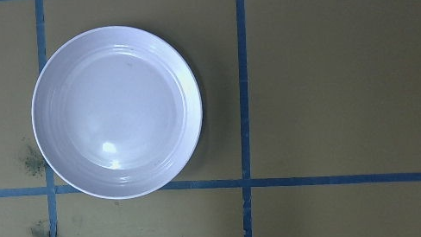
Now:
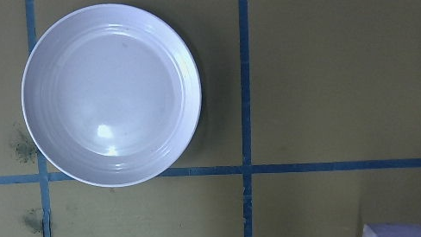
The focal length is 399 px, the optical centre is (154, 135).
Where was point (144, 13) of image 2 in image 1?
[148, 34]
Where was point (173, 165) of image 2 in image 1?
[175, 179]
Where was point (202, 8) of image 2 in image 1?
[202, 30]
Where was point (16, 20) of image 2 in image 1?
[28, 41]
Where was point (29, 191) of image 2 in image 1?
[37, 203]
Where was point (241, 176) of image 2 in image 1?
[240, 189]
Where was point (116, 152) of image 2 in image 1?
[121, 166]
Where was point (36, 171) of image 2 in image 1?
[44, 184]
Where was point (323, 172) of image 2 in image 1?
[319, 186]
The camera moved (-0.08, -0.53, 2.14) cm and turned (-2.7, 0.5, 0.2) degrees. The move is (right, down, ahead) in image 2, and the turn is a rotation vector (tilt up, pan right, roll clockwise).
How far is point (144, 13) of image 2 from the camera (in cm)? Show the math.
In image 1: (148, 34)
Lens distortion: small
Corrected for the turn = (148, 34) rotated by (2.7, -0.5, -0.2) degrees = (144, 14)
Shift in y = 14 - 13 = 1 px, too small to triangulate
Depth by eye ~ 42.5 cm
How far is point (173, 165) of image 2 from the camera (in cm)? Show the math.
In image 1: (175, 179)
Lens distortion: small
Corrected for the turn = (175, 179) rotated by (2.7, -0.5, -0.2) degrees = (172, 160)
Shift in y = 160 - 165 = -5 px, too small to triangulate
Depth by eye ~ 46.5 cm
